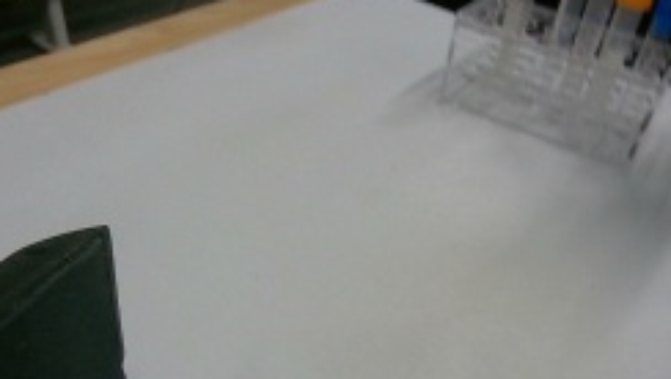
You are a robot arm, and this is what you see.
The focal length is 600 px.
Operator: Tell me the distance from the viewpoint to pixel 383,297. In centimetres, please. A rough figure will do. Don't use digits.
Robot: thirty-one centimetres
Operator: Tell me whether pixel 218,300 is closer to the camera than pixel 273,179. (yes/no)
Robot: yes
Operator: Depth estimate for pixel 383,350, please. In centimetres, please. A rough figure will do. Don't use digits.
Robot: twenty-eight centimetres
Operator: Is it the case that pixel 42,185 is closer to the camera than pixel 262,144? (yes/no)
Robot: yes
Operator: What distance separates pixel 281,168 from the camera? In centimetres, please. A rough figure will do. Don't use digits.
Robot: forty centimetres
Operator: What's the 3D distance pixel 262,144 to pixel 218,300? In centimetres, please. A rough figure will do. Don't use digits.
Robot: fifteen centimetres
